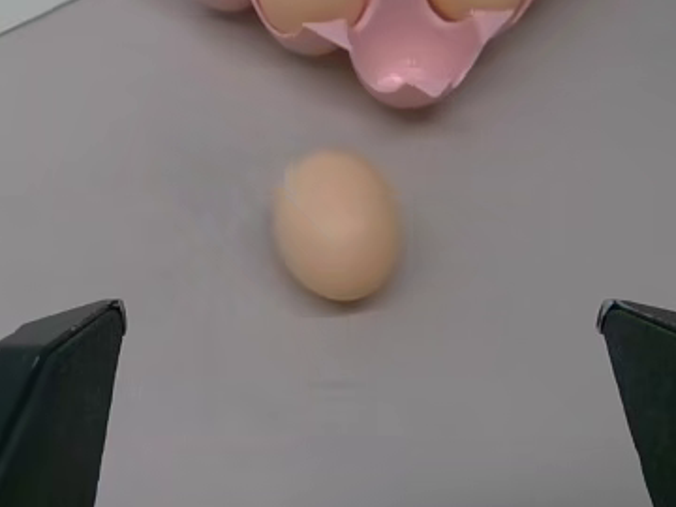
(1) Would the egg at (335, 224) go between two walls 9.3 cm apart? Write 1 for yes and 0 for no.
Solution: 1
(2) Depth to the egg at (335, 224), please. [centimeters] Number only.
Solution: 21.0
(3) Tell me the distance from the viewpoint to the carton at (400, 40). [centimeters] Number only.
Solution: 28.7
